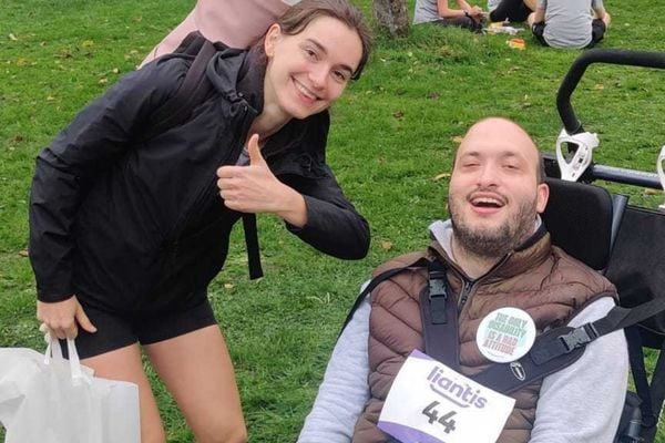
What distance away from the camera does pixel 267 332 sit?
171 inches

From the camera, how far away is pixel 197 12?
288 centimetres

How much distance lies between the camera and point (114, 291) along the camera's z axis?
8.27 ft

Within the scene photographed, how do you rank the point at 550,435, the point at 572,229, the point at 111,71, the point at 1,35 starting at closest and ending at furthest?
the point at 550,435
the point at 572,229
the point at 111,71
the point at 1,35

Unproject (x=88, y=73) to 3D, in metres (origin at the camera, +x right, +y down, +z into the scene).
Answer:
(-2.37, -1.43, 8.52)

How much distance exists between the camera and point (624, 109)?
7.27 meters

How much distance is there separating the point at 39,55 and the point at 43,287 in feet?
25.0

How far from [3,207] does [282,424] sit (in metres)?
2.96

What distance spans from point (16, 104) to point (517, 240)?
6245 mm

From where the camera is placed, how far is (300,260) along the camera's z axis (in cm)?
499

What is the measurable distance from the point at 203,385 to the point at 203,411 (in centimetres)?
9

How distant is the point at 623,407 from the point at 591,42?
777 centimetres

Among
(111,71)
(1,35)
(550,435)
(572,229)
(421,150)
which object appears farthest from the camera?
(1,35)

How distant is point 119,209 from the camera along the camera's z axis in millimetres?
2432

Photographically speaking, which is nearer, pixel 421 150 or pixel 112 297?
pixel 112 297

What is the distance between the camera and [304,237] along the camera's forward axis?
7.90 ft

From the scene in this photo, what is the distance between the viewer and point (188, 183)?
7.73 ft

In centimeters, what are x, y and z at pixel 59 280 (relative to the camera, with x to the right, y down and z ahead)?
(-74, 16, 238)

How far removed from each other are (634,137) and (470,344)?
4696 millimetres

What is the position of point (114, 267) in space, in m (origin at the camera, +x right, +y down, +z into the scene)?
(-0.61, 0.13, 2.48)

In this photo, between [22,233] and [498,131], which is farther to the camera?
[22,233]

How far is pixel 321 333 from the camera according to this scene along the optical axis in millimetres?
4297

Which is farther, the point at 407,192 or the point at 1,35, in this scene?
the point at 1,35
